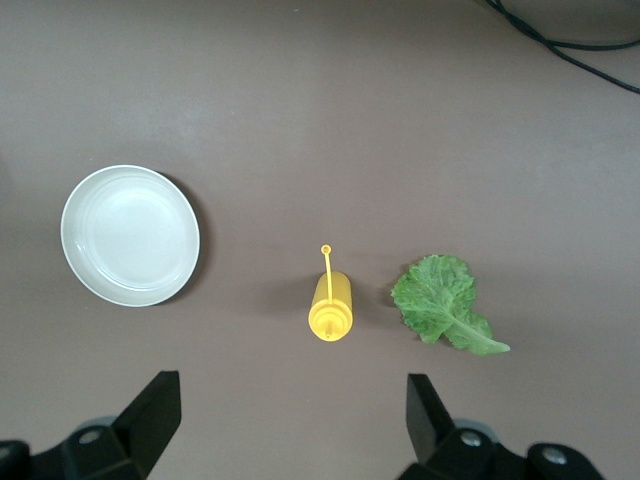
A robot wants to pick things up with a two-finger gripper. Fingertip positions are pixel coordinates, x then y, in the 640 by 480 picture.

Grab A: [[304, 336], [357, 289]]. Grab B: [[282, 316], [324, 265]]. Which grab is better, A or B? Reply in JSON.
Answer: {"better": "A", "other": "misses"}

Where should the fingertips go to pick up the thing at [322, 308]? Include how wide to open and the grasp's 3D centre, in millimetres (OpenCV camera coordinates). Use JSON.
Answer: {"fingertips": [[301, 310], [361, 316]], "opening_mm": 67, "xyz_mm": [10, 80, 431]}

